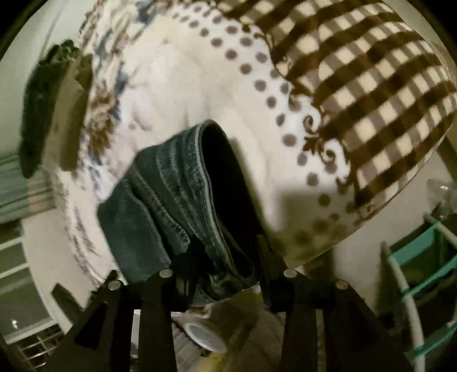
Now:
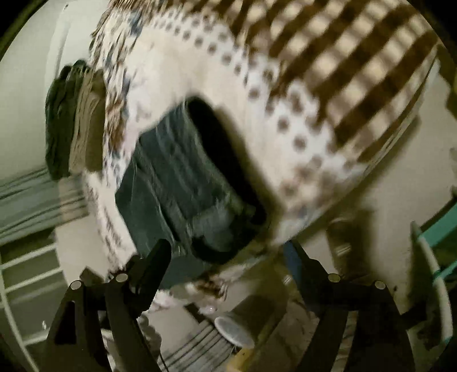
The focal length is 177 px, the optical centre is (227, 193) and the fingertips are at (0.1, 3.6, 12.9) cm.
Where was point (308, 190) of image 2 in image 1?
[320, 239]
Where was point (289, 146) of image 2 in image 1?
[313, 201]
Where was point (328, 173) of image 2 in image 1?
[339, 227]
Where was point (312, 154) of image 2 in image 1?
[331, 212]
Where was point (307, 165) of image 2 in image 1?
[325, 220]
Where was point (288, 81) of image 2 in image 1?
[328, 138]
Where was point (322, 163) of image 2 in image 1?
[338, 220]
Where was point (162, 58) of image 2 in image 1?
[176, 61]
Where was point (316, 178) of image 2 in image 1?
[328, 231]
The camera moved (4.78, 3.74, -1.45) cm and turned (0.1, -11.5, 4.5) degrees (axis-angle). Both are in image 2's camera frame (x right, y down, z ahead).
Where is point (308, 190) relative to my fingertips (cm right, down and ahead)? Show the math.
Same point in image 1: (320, 239)
Lens distortion: too large to triangulate
Depth ≈ 13.8 cm
Right of the camera ≈ 6.9 cm
Down from the camera ≈ -0.3 cm
From the fingertips = (right, down, depth) - fingertips = (6.9, -0.3, 13.8) - (0.1, 3.6, 12.9) = (6.8, -3.9, 0.9) cm
Between the fingers? no
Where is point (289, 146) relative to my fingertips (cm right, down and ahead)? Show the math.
Same point in image 1: (313, 201)
Lens distortion: small
Without the rotation = (313, 201) rotated by (-0.1, 11.5, -4.5) degrees = (363, 193)
Shift in x = 363 - 289 = 74 px
Pixels from centre = 363 - 227 = 136 px
Depth = (focal length · move right - pixels from centre · move ahead) / shift = (177 · 4.78 - 136 · (-1.45)) / 74 = (846.06 - (-197.2)) / 74 = 1043.26 / 74 = 14.1 cm
Right of the camera ≈ 5.3 cm
Down from the camera ≈ -4.0 cm
From the fingertips = (right, down, depth) - fingertips = (5.3, -4.0, 14.1) - (0.1, 3.6, 12.9) = (5.2, -7.6, 1.2) cm
Between the fingers? no
